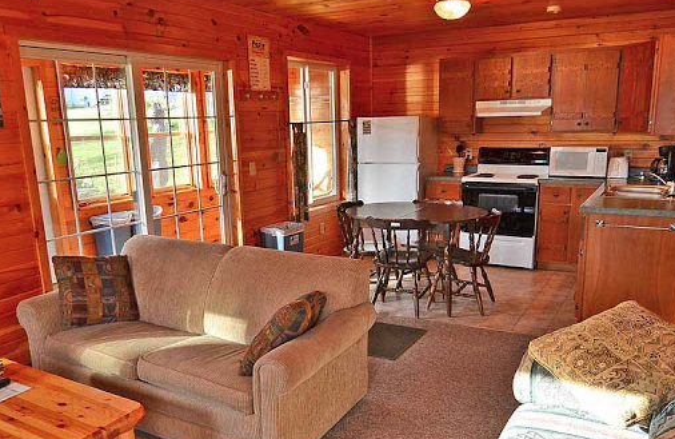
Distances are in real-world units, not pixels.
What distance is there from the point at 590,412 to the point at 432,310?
2753 mm

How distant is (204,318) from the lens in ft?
10.2

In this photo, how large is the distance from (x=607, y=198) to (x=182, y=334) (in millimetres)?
3034

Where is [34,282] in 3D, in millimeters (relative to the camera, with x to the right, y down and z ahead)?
(-1821, 379, 3429)

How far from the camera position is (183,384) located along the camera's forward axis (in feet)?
8.38

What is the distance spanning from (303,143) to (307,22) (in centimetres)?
118

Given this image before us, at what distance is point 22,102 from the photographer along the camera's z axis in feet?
10.9

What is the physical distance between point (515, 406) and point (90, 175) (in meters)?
3.01

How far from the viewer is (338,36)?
248 inches

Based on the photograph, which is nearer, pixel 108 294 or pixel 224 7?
pixel 108 294

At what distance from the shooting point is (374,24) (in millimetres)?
6046

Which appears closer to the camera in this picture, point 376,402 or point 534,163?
point 376,402

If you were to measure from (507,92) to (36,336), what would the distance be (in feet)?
16.5

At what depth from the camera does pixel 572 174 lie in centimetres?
590

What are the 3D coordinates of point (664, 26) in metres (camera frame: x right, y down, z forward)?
(3.12, -1.84, 5.52)

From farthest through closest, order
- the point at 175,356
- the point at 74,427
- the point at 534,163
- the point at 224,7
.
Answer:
the point at 534,163
the point at 224,7
the point at 175,356
the point at 74,427

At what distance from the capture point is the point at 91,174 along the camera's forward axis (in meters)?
3.81

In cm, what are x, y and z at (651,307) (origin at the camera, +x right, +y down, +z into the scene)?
(208, 59, 375)

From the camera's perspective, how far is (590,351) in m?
2.04

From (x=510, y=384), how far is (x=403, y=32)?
15.0ft

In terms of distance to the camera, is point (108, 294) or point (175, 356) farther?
point (108, 294)

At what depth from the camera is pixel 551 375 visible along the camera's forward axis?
2.07 metres

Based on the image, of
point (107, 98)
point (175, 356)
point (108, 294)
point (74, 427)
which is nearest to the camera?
point (74, 427)
